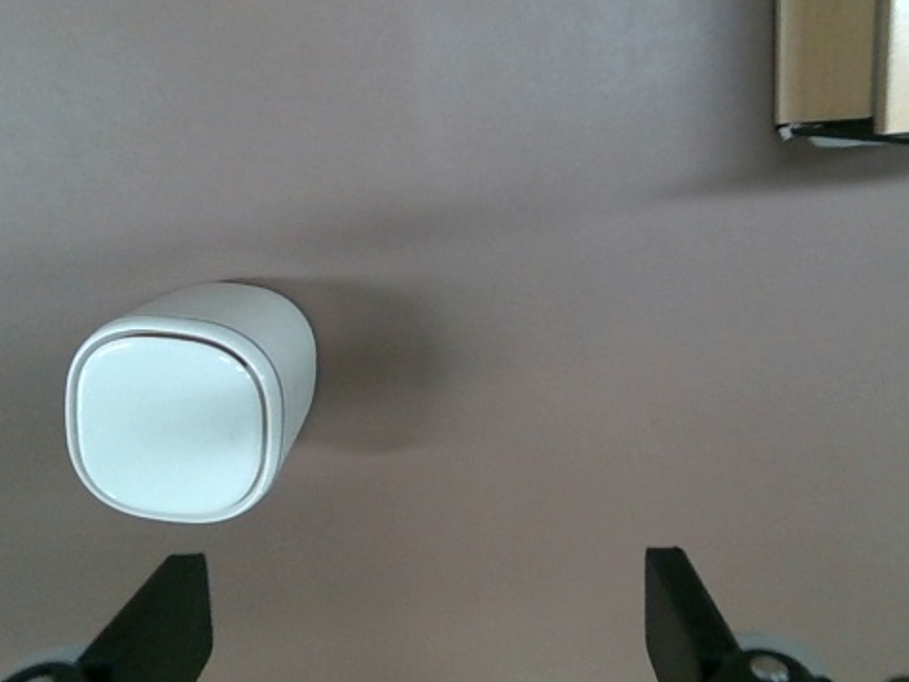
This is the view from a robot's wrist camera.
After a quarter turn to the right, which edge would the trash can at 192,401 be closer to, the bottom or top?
top
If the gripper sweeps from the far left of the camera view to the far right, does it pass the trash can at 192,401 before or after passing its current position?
before
